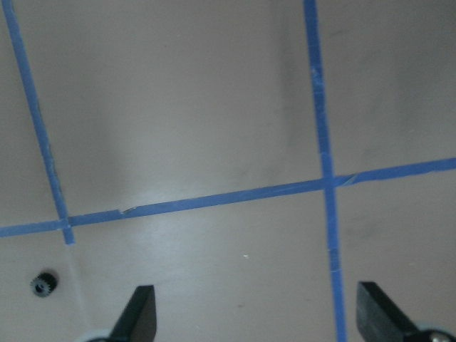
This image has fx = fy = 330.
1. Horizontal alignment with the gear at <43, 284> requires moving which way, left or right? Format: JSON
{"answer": "left"}
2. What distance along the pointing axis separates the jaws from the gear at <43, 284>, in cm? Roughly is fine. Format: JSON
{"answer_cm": 15}
